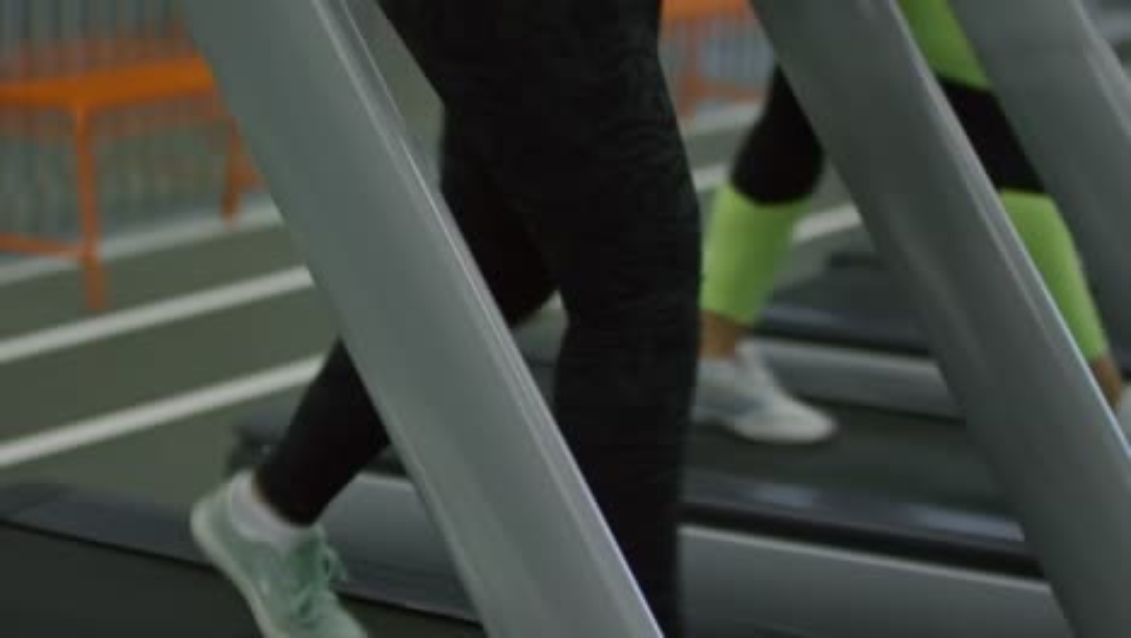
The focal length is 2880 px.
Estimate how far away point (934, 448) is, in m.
4.75
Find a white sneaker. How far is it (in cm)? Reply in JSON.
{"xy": [755, 402], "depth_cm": 472.7}
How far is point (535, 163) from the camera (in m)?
3.05
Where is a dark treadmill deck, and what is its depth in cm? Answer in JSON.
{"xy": [827, 486], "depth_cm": 450.2}
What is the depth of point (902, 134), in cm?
326.6
